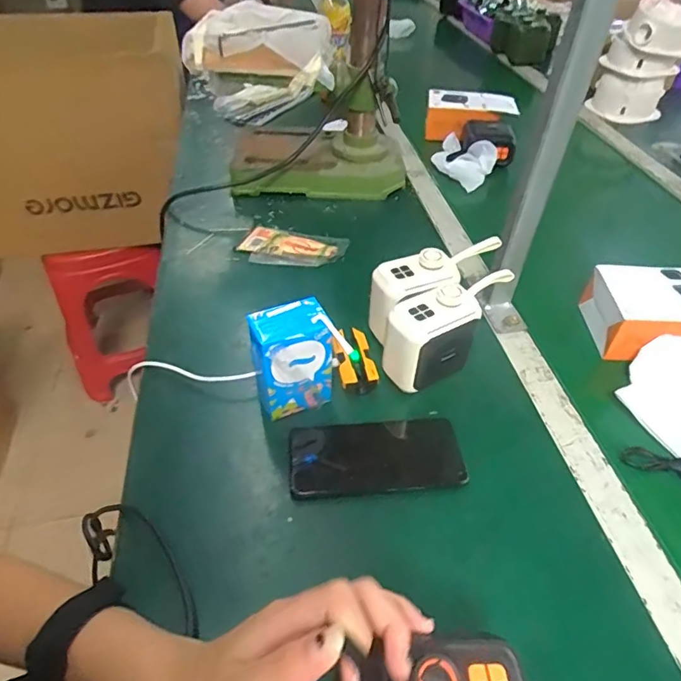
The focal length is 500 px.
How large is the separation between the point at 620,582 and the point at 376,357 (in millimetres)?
294

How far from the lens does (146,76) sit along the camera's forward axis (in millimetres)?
1134

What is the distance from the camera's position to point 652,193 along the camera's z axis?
42.45 inches

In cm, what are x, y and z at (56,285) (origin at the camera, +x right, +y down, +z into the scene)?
(-78.7, -15.2, 140.4)

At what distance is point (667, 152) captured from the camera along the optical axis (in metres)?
0.97

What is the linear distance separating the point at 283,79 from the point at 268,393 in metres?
0.49

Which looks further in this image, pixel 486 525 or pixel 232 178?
pixel 232 178

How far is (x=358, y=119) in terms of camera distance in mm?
820

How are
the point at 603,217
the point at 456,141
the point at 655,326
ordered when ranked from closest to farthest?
the point at 655,326
the point at 456,141
the point at 603,217

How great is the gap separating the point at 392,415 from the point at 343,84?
0.55 meters

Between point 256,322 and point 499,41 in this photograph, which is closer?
point 256,322

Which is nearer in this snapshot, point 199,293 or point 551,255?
point 199,293

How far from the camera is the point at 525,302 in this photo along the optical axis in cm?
137.8

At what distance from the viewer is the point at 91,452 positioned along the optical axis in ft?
4.73

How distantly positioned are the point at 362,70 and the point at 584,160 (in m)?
0.69

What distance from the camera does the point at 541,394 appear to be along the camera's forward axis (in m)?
0.51

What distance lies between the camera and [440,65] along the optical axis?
1762 mm

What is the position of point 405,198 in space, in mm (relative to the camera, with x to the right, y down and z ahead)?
(107, -233, 820)

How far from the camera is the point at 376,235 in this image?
72.4 cm

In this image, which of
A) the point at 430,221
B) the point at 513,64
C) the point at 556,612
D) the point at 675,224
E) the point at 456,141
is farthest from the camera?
the point at 513,64

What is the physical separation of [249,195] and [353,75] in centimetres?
24.1

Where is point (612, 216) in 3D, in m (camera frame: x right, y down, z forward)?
(0.646, -0.295, 1.168)

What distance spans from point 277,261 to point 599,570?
51.3cm
